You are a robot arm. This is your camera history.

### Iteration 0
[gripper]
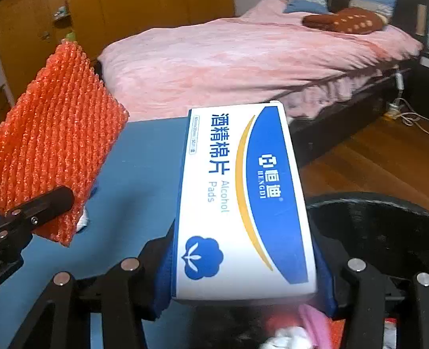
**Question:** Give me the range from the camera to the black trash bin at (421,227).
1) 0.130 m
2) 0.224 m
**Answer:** 2

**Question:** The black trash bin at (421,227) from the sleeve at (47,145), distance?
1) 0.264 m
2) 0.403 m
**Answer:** 2


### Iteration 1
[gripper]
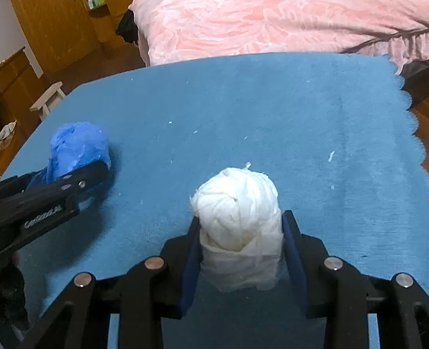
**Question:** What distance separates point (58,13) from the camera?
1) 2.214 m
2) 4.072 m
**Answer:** 1

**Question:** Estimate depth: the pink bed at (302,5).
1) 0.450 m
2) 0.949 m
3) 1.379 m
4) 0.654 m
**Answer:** 1

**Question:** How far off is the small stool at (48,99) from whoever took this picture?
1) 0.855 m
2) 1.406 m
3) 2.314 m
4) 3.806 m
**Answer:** 2


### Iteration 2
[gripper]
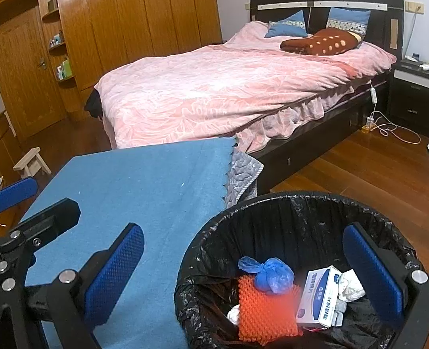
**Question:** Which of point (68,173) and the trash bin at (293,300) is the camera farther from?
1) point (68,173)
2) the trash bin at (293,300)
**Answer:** 1

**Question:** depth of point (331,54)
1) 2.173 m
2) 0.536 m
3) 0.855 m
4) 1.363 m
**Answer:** 4

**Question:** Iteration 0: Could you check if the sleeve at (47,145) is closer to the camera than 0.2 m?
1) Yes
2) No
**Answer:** 1

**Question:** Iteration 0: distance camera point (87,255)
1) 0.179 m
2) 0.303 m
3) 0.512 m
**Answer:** 2

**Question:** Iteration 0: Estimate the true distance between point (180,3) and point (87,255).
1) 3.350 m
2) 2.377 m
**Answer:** 1

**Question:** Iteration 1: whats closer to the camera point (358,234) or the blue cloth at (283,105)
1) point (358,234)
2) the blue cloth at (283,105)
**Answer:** 1

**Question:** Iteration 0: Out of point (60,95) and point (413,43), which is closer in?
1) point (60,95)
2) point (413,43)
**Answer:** 1

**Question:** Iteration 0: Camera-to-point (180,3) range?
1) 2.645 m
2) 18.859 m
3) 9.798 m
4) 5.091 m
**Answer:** 1

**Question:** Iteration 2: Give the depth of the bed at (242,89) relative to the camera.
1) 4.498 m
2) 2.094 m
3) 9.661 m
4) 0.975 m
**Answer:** 4

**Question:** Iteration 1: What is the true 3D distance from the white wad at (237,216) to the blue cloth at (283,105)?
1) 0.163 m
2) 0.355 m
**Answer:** 1

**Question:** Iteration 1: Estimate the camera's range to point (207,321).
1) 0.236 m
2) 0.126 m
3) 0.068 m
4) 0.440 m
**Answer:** 2

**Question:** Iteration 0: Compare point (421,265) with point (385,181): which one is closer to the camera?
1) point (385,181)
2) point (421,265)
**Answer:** 2

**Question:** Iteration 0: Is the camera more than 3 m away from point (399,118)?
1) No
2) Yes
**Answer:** 1

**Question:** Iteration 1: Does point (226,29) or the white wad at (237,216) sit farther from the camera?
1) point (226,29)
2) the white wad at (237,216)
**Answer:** 1

